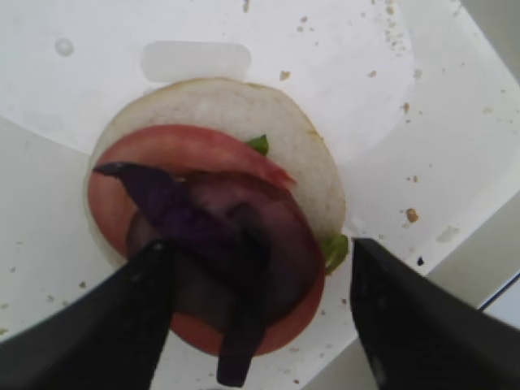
The tomato slice at (x=175, y=154) lies to the gripper's left.
To bring the fingertips to the purple cabbage strip at (x=183, y=223), the gripper must move 24 millimetres to the left, 15 millimetres up and 1 millimetre forward.
Relative to where the jaws point in the wrist view, the tomato slice at (x=175, y=154) is 30 millimetres up.
